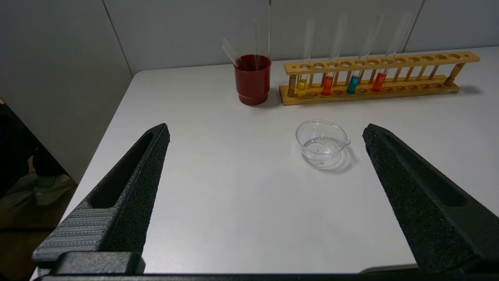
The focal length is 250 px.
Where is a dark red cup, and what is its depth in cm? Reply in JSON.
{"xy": [252, 79], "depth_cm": 52.6}
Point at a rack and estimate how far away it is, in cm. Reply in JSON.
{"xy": [407, 86], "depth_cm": 57.1}
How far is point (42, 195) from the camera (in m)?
1.239
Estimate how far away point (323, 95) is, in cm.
56.9
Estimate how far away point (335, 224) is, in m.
0.361
